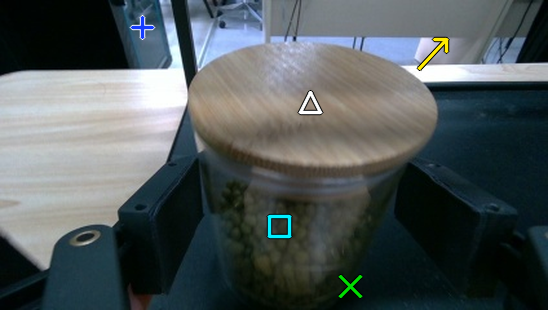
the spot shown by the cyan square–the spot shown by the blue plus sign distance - 1576 mm
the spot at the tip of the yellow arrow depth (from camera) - 1694 mm
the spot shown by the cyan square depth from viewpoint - 63 mm
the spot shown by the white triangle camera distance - 62 mm
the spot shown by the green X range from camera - 121 mm
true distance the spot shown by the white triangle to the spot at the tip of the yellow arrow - 2057 mm
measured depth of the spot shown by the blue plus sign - 1355 mm
